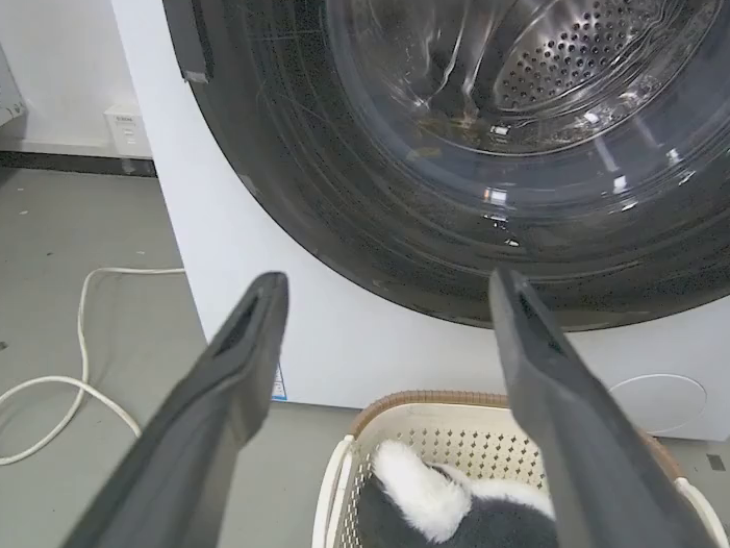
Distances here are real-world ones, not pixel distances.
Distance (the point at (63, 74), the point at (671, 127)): 43 inches
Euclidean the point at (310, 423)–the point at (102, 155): 33 inches
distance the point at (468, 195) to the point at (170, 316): 22 inches
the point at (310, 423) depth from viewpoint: 25 inches
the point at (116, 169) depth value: 45 inches
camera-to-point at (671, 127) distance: 15 inches
